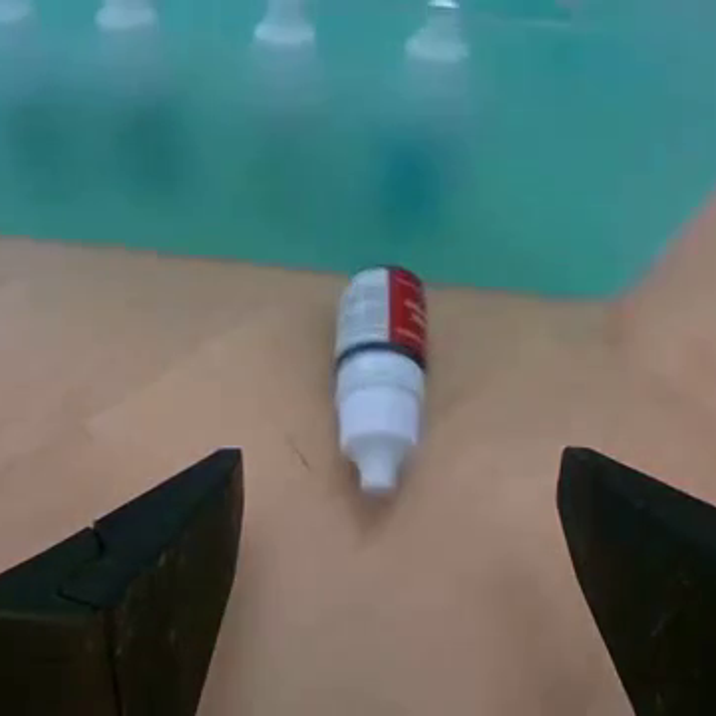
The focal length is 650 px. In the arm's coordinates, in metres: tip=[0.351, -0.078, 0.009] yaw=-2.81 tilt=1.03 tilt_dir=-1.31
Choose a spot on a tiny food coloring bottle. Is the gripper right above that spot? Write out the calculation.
Tiny food coloring bottle: at (380, 357)
Where the gripper would land: (373, 498)
Gap right in the image ≈ 0.001 m
Gap up in the image ≈ 0.024 m
Image right, in the arm's axes = (cos(yaw), sin(yaw)) = (cos(-2.81), sin(-2.81)) = (-0.946, -0.326)
Image up, in the arm's axes = (-sin(yaw), cos(yaw)) = (0.326, -0.946)
Move = gap right · image right + gap up · image up = 0.001 · (-0.946, -0.326) + 0.024 · (0.326, -0.946) = (0.007, -0.023) m
New position = tip + move = (0.351, -0.078) + (0.007, -0.023) = (0.358, -0.101) m
Length of the move = √(0.007² + (-0.023)²) = 0.024 m
Lined up (within 0.02 m)? 0.024 ≥ 0.02, so no
